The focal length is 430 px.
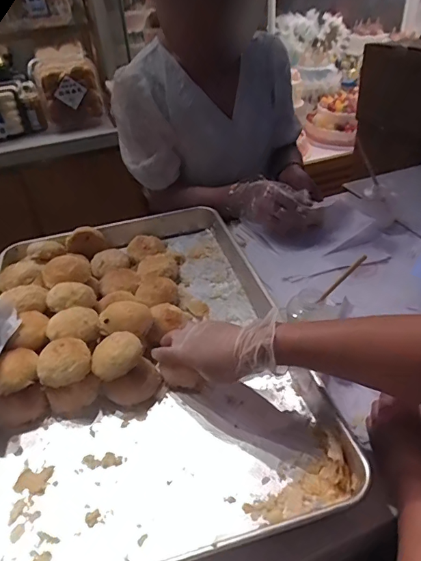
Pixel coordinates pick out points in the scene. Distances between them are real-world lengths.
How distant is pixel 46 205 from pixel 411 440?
1.38 metres

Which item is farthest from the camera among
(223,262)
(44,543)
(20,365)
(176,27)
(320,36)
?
(320,36)

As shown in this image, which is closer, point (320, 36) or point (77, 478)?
point (77, 478)

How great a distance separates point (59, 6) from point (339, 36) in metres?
1.19

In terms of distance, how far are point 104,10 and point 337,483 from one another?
183.3 cm

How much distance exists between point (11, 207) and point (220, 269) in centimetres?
108.1

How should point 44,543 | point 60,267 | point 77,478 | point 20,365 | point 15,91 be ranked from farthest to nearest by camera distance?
point 15,91
point 60,267
point 20,365
point 77,478
point 44,543

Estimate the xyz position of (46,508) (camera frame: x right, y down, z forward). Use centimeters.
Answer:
(-16.8, 23.3, 44.2)

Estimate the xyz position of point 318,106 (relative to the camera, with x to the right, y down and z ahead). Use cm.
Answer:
(46.4, -74.6, 185.7)

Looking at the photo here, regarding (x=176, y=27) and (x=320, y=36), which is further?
(x=320, y=36)

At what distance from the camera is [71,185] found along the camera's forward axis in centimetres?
141.8

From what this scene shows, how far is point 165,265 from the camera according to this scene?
717 mm

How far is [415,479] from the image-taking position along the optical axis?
393 mm

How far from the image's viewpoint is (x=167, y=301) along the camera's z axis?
653 mm

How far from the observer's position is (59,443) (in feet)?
1.64

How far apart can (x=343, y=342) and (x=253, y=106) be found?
59.6 centimetres

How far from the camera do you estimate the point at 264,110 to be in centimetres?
86.9

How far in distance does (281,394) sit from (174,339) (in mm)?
147

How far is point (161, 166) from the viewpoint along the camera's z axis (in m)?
0.86

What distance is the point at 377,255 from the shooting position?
739mm

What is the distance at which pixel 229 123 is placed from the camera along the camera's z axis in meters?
0.88

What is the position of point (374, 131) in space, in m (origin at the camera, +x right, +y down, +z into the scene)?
(0.381, -0.346, 1.004)

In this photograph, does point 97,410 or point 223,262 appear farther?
point 223,262
